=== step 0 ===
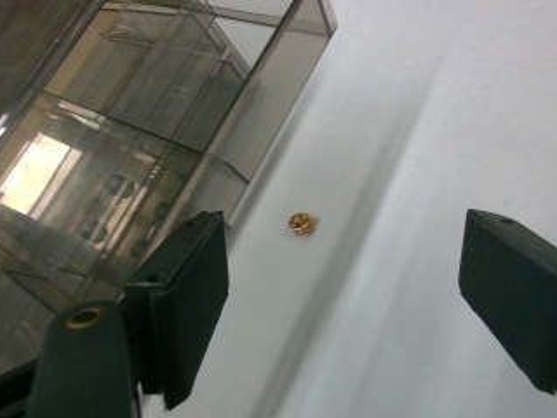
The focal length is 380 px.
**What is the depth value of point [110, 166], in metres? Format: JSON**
{"answer_m": 0.197}

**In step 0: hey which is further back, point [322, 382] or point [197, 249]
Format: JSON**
{"answer": "point [322, 382]"}

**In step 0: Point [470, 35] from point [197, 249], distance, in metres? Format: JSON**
{"answer_m": 0.208}

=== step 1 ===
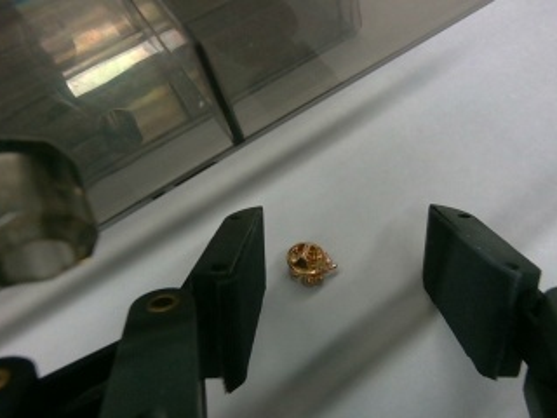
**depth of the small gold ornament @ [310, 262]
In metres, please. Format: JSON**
{"answer_m": 0.110}

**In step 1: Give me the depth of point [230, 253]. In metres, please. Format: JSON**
{"answer_m": 0.079}

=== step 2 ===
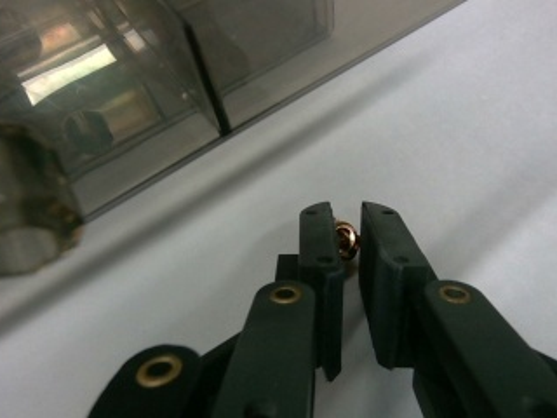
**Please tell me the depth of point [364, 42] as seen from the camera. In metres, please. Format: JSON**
{"answer_m": 0.166}

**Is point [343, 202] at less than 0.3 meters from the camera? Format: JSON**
{"answer": true}

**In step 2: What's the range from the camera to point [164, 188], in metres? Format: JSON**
{"answer_m": 0.139}

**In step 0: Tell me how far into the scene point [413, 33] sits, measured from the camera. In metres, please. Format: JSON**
{"answer_m": 0.222}

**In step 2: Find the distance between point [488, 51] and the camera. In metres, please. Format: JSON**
{"answer_m": 0.150}

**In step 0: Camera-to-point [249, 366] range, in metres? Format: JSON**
{"answer_m": 0.189}

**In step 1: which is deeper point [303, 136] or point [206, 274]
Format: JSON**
{"answer": "point [303, 136]"}

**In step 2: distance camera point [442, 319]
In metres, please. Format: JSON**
{"answer_m": 0.058}

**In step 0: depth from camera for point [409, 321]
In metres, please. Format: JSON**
{"answer_m": 0.165}

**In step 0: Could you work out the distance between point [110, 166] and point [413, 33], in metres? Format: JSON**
{"answer_m": 0.189}

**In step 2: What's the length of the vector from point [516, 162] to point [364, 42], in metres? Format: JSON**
{"answer_m": 0.085}

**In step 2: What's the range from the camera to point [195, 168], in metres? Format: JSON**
{"answer_m": 0.142}

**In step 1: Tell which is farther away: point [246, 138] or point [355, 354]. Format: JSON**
{"answer": "point [246, 138]"}

